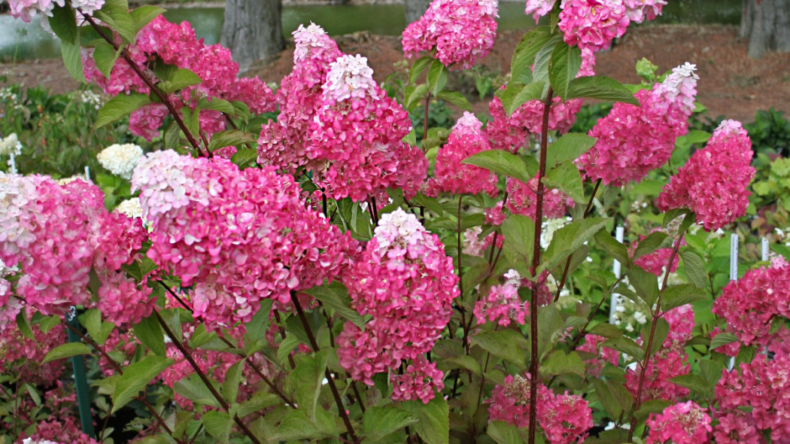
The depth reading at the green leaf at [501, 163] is 4 ft.
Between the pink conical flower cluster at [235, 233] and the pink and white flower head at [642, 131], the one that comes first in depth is the pink conical flower cluster.
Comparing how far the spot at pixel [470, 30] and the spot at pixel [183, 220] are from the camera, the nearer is the spot at pixel [183, 220].
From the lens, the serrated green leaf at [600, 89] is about 4 ft away.
